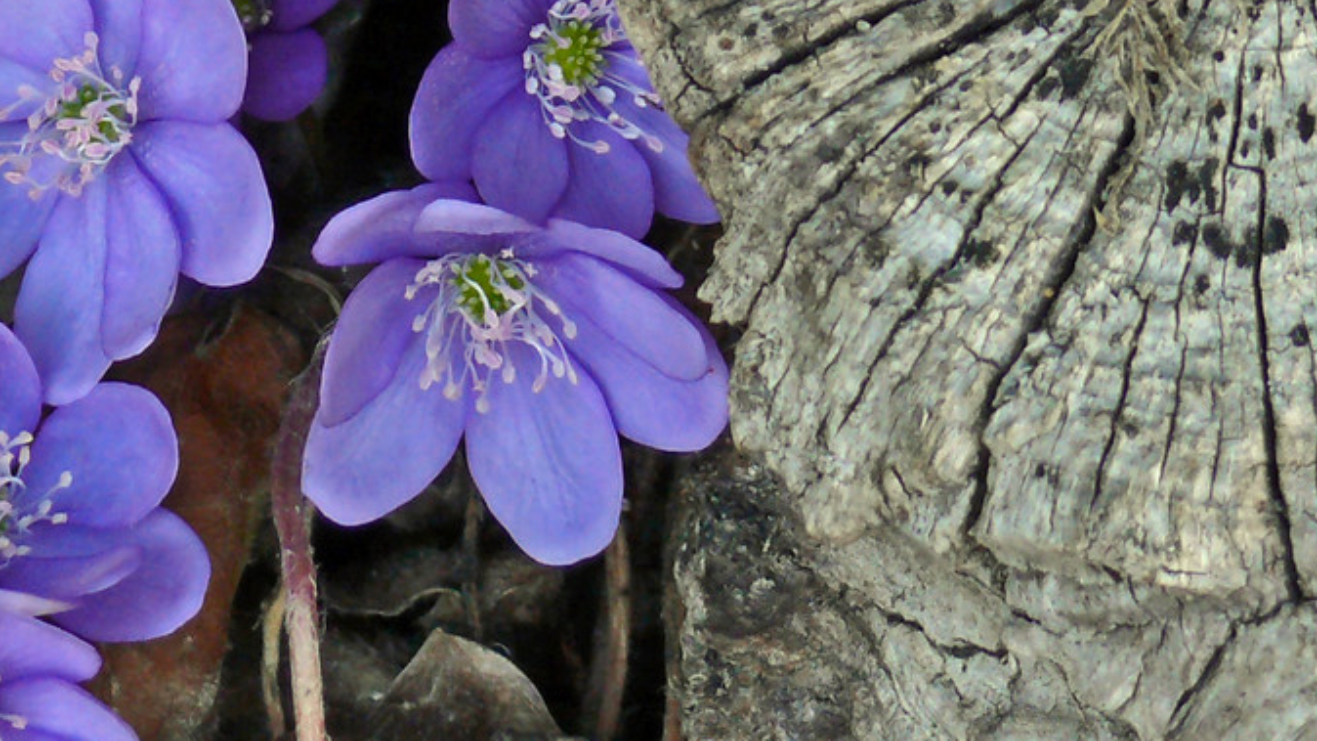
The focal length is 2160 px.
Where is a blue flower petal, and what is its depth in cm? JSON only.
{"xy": [548, 464], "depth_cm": 12.7}
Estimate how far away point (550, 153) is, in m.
0.13
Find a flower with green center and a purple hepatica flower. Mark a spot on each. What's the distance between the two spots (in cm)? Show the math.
Flower with green center: at (501, 368), depth ≈ 12.9 cm
Purple hepatica flower: at (90, 133), depth ≈ 12.6 cm
Difference in the image plane ≈ 2.8 cm
Depth difference = 12.9 − 12.6 = 0.3 cm
Straight-line distance = √(difference in the image plane² + depth difference²) = √(2.8² + 0.3²) = 2.8 cm
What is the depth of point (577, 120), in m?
0.13
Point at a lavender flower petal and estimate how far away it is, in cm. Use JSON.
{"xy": [67, 298], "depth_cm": 12.6}
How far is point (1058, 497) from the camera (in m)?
0.10
